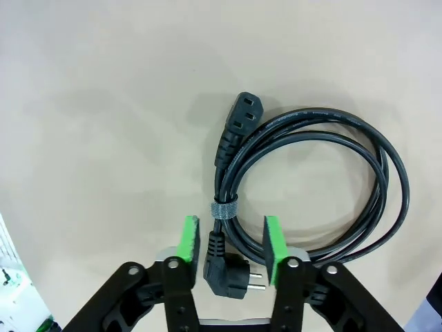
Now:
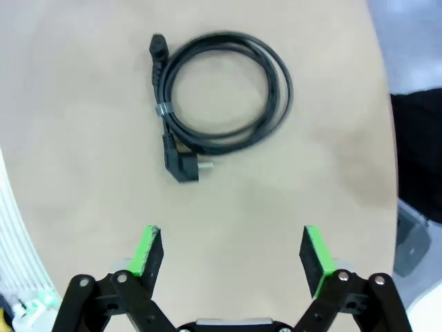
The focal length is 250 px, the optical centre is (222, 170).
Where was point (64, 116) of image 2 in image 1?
[66, 152]
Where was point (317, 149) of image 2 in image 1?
[379, 273]
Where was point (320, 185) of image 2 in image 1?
hidden
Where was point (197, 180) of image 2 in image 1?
[241, 298]
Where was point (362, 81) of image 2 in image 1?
out of view
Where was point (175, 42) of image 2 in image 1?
[271, 95]
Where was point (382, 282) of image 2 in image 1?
on the gripper
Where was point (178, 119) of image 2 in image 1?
[238, 215]
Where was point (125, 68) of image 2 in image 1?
[172, 112]
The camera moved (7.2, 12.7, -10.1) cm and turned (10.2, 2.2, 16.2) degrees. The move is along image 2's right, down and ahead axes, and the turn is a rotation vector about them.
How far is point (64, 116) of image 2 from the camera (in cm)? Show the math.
Match in image 1: (66, 152)
Lens distortion: too large to triangulate
Depth ≈ 27.9 cm
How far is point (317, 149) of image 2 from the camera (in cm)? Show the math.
Match in image 1: (379, 273)
Lens distortion: too large to triangulate
Depth ≈ 31.0 cm
